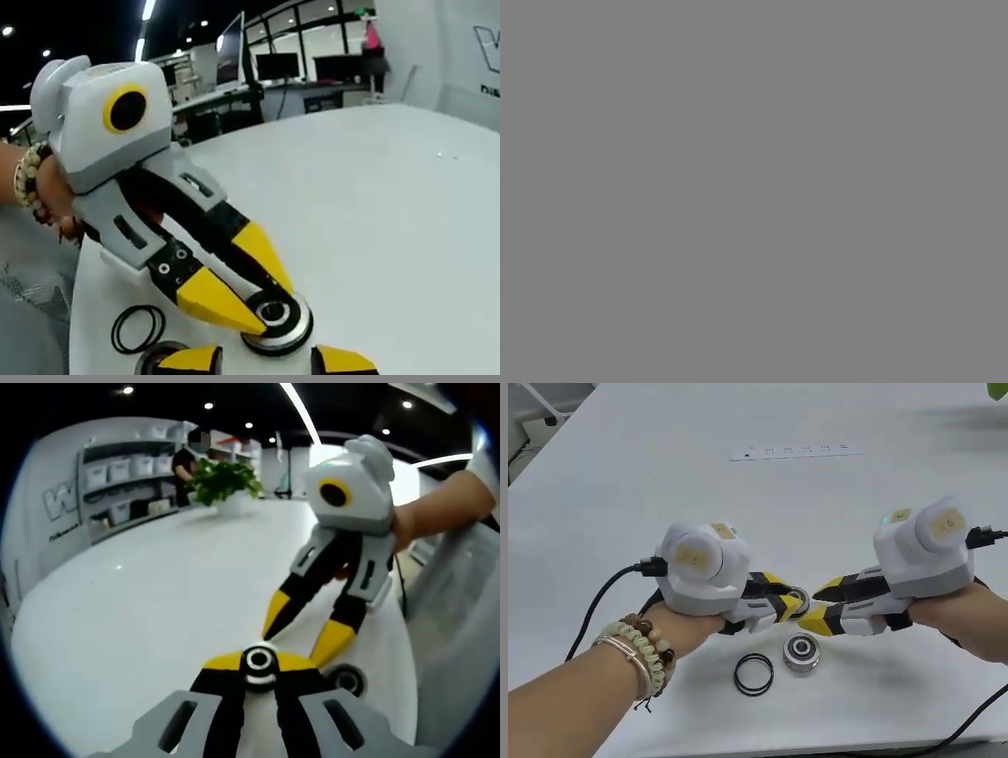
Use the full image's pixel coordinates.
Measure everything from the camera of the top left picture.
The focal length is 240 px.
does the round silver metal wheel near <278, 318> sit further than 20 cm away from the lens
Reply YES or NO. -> NO
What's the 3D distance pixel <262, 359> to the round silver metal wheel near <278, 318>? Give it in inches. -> 1.1 in
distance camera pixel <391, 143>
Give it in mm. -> 400 mm
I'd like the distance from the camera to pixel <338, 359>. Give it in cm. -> 7.4 cm
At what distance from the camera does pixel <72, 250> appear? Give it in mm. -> 260 mm
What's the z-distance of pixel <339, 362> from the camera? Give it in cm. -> 7.2 cm
